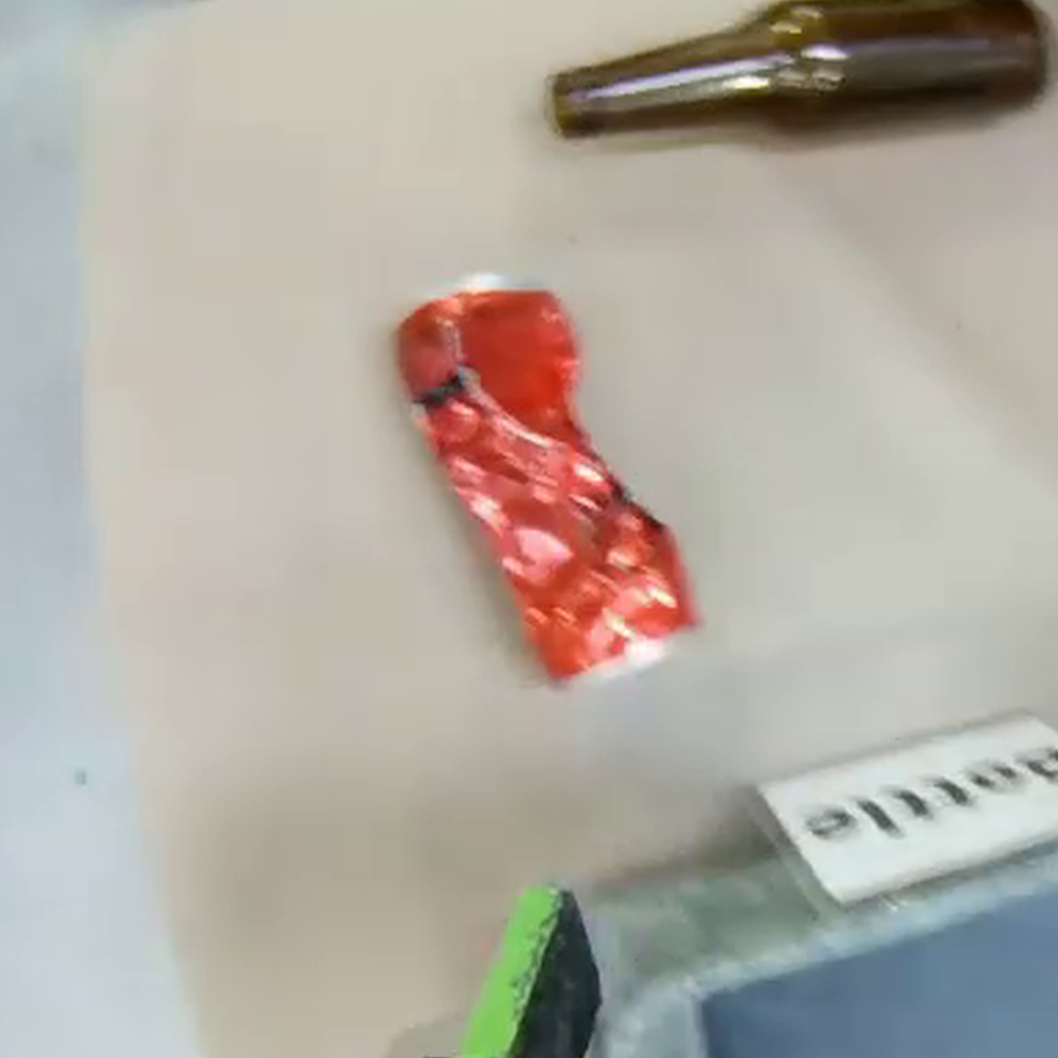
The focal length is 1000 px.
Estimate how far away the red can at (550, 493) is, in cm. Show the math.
Physical size ≈ 12.3 cm
Edges: (454, 292), (630, 661)
Size in the image = √((630 − 454)² + (661 − 292)²) = 409 px
Distance = focal length × physical size ÷ size in the image = 1000 × 12.3 ÷ 409 = 30.1 cm
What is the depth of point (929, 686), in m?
0.358
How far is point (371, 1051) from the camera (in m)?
0.314
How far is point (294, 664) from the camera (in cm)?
31.3
